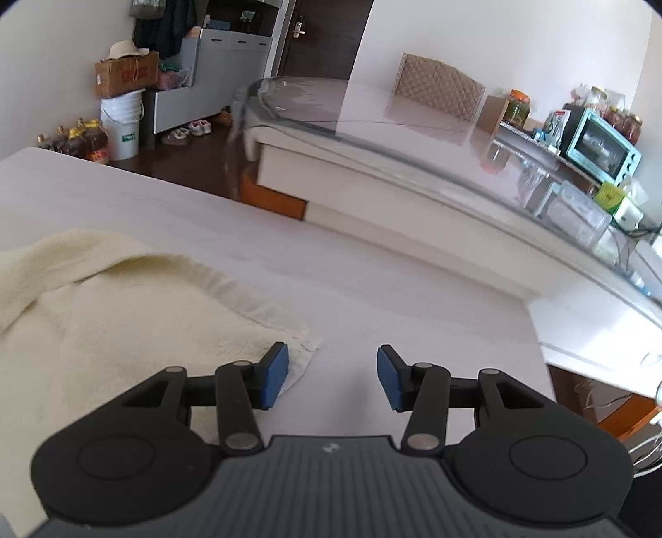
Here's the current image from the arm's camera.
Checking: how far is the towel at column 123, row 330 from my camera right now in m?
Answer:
0.132 m.
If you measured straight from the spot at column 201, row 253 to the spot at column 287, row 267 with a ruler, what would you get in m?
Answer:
0.068 m.
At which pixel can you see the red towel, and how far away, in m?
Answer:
This image doesn't seem to have a red towel in it.
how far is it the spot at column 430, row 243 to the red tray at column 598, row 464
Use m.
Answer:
I can't spot any red tray.
